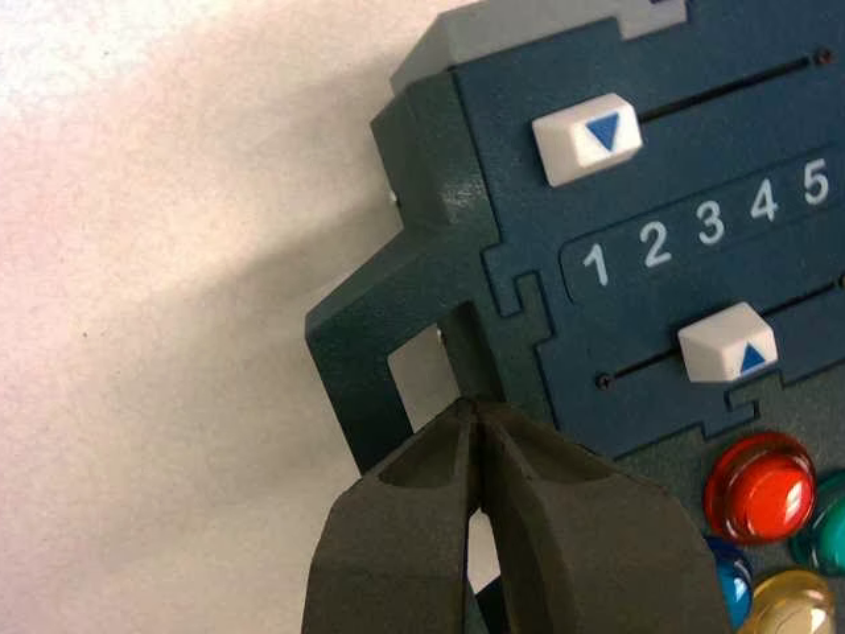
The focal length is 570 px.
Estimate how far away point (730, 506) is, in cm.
15.1
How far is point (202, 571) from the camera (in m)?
0.222
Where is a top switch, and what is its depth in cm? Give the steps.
Location: (586, 135)
Endpoints: (540, 155), (637, 120)
Apparent span = sqrt((637 - 540)^2 + (155 - 120)^2) = 103 px
Real span ≈ 2.0 cm
Depth = focal length * real span / apparent span = 570 * 2.0 / 103 = 11.1 cm
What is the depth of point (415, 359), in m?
0.217
